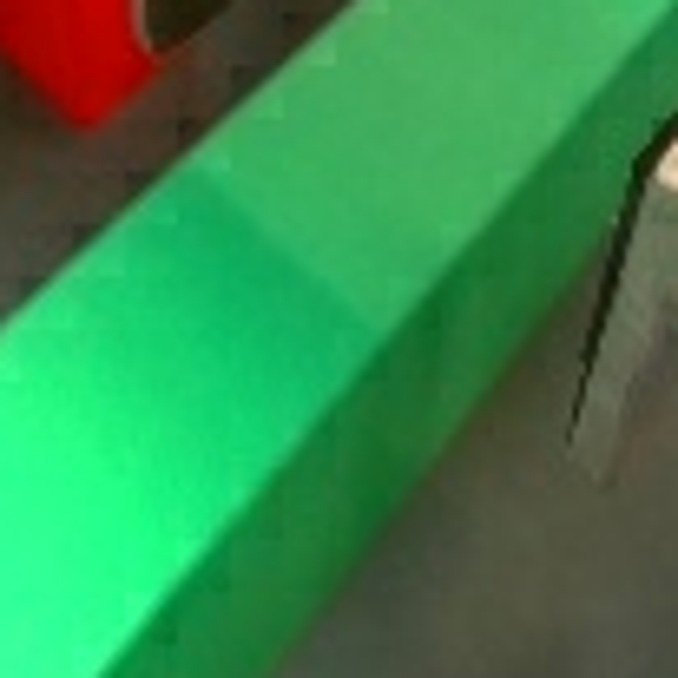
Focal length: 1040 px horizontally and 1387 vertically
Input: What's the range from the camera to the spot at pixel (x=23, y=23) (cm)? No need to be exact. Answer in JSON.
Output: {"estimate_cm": 20}
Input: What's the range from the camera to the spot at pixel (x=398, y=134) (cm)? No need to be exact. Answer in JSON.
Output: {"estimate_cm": 15}
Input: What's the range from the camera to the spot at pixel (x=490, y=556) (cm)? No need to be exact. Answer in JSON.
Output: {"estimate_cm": 16}
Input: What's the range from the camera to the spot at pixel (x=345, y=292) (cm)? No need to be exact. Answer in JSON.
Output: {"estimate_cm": 13}
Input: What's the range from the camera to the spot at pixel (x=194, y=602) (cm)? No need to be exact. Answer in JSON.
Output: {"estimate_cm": 12}
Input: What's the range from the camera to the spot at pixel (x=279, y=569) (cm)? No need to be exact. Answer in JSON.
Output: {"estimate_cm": 13}
